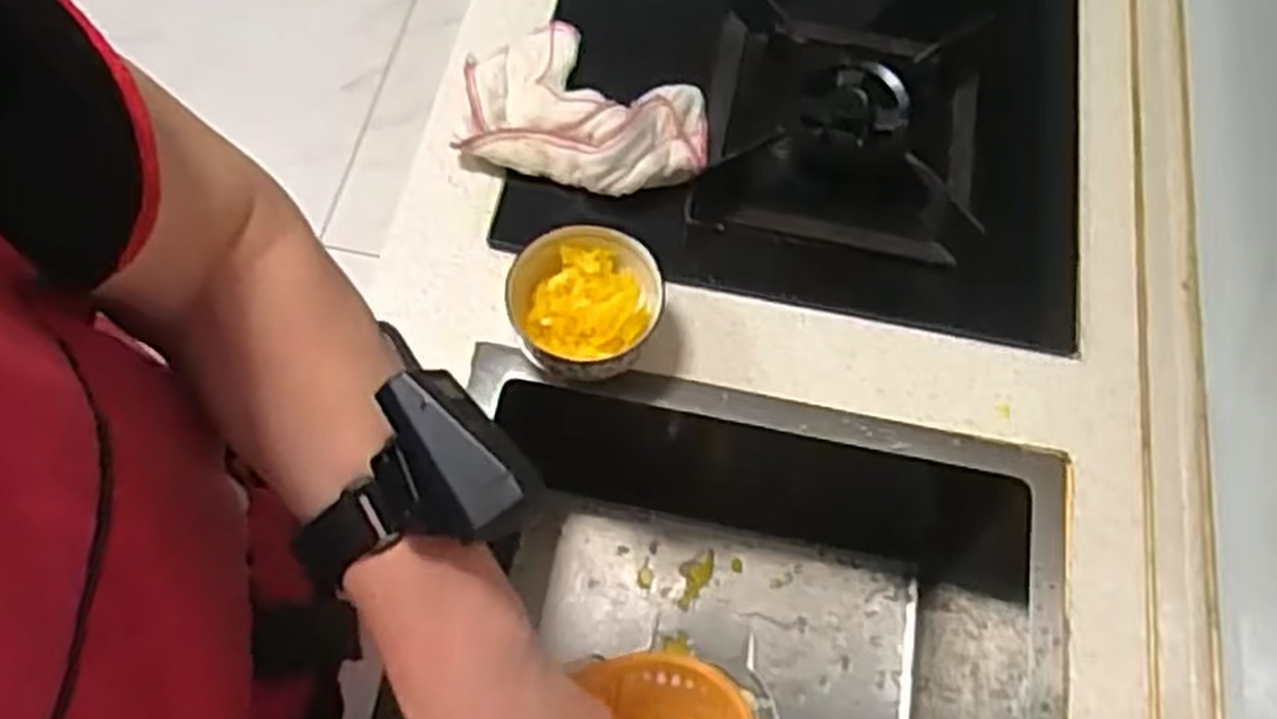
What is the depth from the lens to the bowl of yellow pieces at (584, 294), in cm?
68.1
